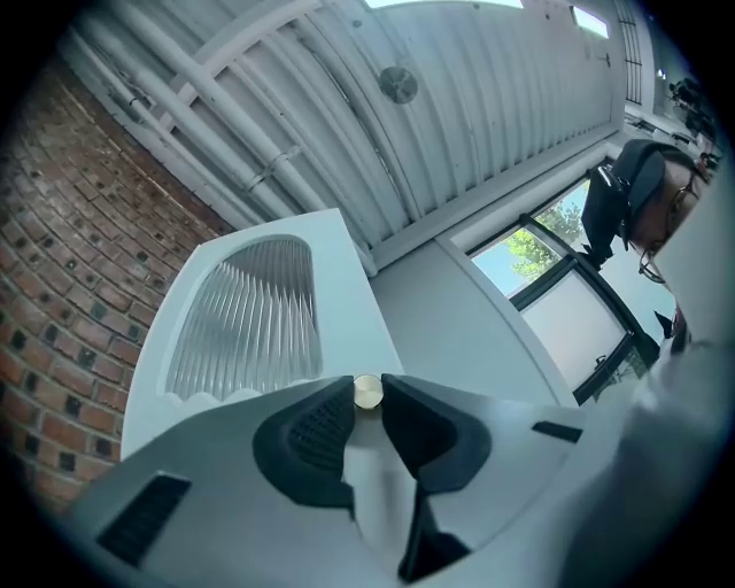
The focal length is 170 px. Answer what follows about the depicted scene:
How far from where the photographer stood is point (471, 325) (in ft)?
3.410

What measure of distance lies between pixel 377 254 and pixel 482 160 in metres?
1.432

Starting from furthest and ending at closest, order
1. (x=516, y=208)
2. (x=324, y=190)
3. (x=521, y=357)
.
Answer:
1. (x=516, y=208)
2. (x=324, y=190)
3. (x=521, y=357)

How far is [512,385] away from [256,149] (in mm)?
1836

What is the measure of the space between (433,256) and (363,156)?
100.1 centimetres

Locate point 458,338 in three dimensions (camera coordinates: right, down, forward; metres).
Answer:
(0.586, 0.321, 1.038)

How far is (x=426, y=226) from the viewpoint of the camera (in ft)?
5.064

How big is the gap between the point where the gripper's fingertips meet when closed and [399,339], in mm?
1186

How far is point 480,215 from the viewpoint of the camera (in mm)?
1438

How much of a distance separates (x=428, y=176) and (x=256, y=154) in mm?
1297

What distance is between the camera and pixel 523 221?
145.8cm

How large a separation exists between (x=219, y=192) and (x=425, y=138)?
4.813ft

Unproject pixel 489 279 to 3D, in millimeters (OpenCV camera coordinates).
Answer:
(878, -69, 1115)

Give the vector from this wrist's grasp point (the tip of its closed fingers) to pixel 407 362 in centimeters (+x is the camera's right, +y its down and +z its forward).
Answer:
(25.1, 44.6, 100.4)

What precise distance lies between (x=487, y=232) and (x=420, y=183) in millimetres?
871

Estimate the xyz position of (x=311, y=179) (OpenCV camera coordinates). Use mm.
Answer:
(-425, -815, 1133)

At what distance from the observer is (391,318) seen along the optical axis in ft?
4.455

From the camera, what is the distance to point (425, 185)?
4.540 ft

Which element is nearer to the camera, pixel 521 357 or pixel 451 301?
pixel 521 357

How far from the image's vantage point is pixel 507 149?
1207mm

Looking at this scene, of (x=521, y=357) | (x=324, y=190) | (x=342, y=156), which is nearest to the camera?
(x=521, y=357)

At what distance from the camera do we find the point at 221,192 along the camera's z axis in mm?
703

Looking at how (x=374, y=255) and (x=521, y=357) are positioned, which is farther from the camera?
(x=374, y=255)

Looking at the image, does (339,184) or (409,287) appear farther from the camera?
(409,287)

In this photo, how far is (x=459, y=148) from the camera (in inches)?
46.15

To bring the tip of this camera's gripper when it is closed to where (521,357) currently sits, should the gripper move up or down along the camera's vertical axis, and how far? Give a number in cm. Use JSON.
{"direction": "down", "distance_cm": 35.0}

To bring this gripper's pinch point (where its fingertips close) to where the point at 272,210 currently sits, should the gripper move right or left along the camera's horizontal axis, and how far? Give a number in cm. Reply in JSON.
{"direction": "left", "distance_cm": 54.5}
